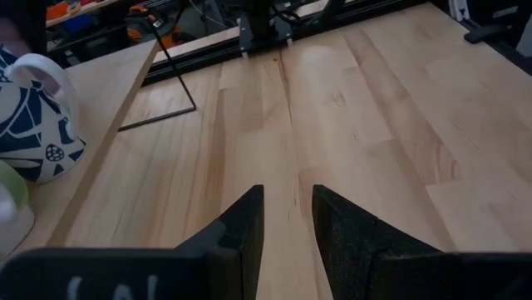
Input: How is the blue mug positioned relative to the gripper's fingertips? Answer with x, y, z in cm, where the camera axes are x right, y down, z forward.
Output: [-20.9, -2.5, 12.6]
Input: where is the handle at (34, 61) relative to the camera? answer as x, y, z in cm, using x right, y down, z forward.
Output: [-18.4, -7.2, 21.0]
